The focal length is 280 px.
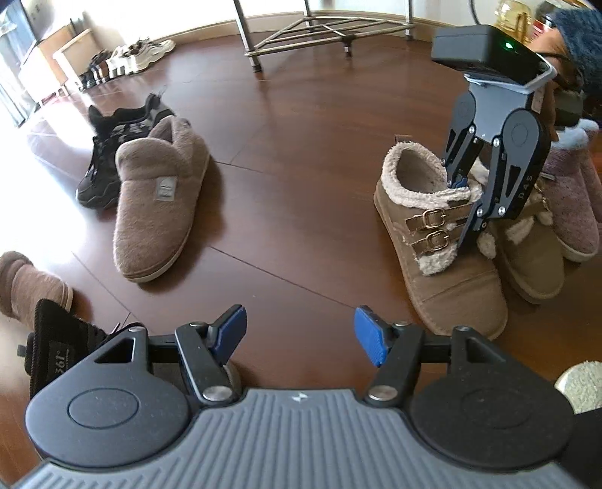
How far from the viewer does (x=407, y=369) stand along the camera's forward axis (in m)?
0.073

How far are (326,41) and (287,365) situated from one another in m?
0.716

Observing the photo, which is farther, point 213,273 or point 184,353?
point 213,273

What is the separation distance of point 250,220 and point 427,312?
26.1 centimetres

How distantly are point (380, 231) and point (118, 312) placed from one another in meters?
0.392

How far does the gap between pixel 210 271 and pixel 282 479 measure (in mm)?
348

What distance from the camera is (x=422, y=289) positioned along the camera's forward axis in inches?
9.86

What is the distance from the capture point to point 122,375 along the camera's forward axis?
0.063 meters

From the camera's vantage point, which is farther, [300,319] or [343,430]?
[300,319]

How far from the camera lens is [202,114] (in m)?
0.576

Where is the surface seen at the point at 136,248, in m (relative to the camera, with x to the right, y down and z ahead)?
(-0.224, -0.009, 0.339)

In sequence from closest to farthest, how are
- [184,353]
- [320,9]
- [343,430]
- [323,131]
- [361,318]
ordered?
1. [343,430]
2. [184,353]
3. [361,318]
4. [323,131]
5. [320,9]

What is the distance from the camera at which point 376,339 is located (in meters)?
0.110

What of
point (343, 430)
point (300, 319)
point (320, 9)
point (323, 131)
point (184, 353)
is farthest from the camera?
point (320, 9)

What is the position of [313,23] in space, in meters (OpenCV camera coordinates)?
(0.028, -0.790, 0.753)

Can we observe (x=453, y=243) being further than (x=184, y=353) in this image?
Yes

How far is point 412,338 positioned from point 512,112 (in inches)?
6.80

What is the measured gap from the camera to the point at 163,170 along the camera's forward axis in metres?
0.348

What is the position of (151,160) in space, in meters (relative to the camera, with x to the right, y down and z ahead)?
(-0.209, -0.128, 0.339)

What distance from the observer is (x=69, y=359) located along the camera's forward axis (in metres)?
0.179

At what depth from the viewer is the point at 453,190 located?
21.8cm

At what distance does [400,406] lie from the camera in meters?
0.061

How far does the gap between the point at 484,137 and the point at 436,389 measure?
20.2cm
